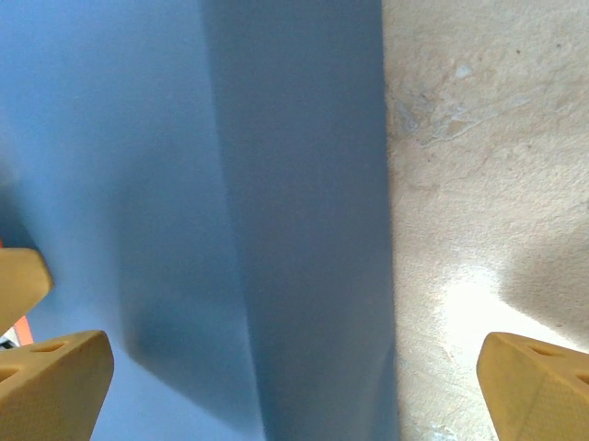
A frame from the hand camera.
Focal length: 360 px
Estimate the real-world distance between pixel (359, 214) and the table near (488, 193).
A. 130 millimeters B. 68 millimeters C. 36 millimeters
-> C.
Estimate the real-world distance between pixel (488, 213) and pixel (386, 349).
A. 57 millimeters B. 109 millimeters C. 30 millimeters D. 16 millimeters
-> A.
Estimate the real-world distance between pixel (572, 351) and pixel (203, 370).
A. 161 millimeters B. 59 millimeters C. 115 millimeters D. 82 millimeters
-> D.
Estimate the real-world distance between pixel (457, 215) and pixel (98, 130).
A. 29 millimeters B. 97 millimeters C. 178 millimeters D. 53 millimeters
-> B.
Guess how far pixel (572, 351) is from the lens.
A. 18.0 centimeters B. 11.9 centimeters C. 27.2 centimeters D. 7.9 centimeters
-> D.
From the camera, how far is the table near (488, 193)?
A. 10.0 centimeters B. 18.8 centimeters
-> A.
